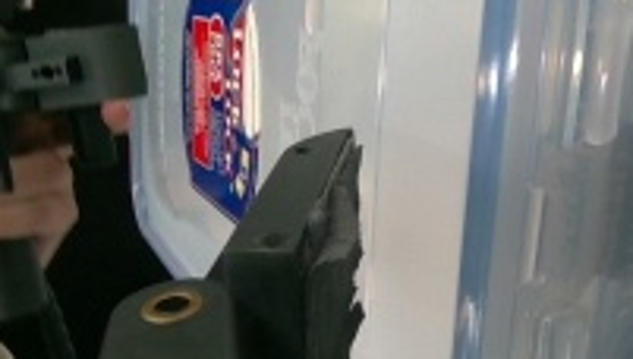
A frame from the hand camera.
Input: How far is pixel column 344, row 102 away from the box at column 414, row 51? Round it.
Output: 1 in.
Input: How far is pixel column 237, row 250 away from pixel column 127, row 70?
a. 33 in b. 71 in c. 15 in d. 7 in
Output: d
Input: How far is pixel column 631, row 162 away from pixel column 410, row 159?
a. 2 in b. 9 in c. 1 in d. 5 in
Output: c
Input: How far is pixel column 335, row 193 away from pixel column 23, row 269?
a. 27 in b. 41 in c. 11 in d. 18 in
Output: c
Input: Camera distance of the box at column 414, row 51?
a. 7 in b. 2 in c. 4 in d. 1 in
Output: c
